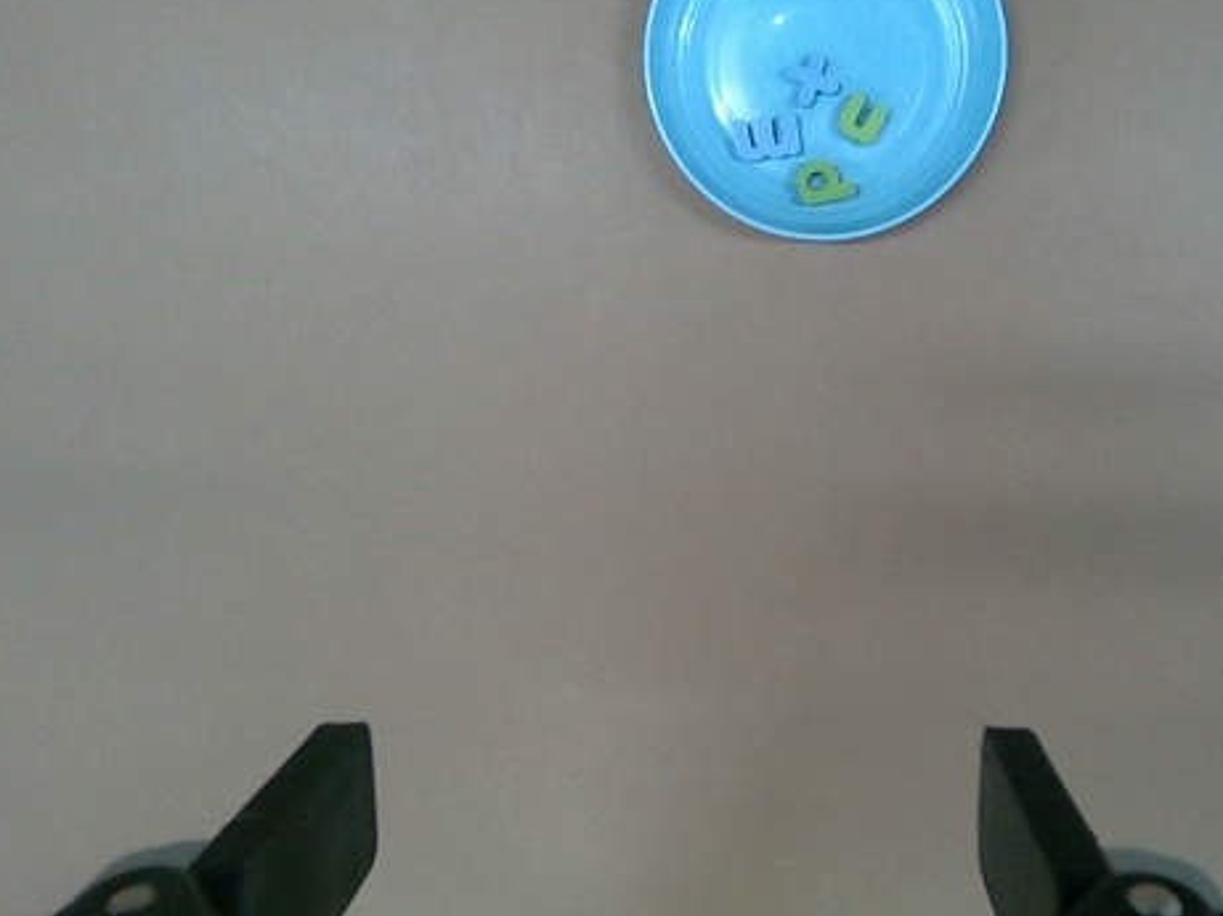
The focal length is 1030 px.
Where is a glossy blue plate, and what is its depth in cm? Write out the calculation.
Location: (829, 33)
Endpoints: (645, 54), (1006, 54)
Size in the image = 1006 - 645 = 361 px
Actual size: about 19.8 cm
Distance = focal length * actual size / size in the image = 1030 * 19.8 / 361 = 56.5 cm
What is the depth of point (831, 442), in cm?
62.4
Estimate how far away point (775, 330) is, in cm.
61.4
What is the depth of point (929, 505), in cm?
63.0
